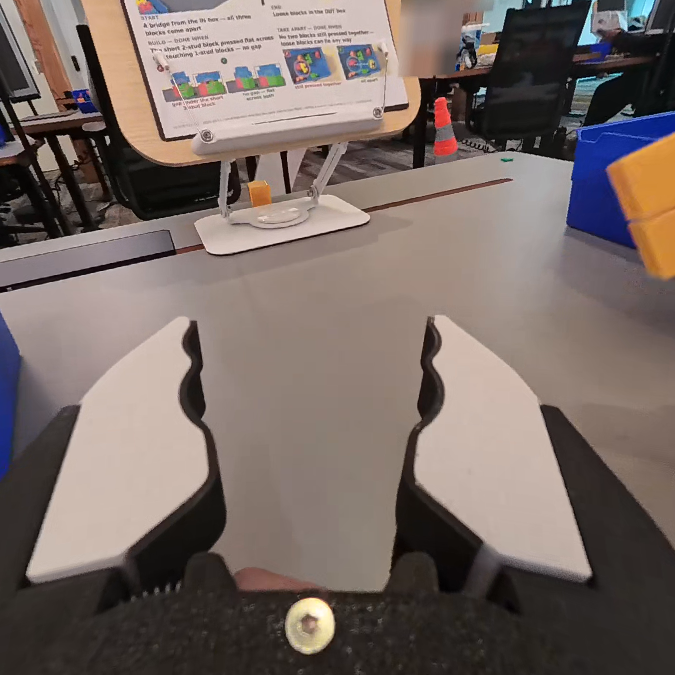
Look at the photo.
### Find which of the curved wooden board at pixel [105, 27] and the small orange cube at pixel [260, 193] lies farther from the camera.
The small orange cube

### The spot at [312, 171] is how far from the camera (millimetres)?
4011 millimeters

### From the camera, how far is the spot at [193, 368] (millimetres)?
97 millimeters

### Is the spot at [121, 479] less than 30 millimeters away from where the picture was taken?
No

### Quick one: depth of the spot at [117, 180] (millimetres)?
1694 millimeters

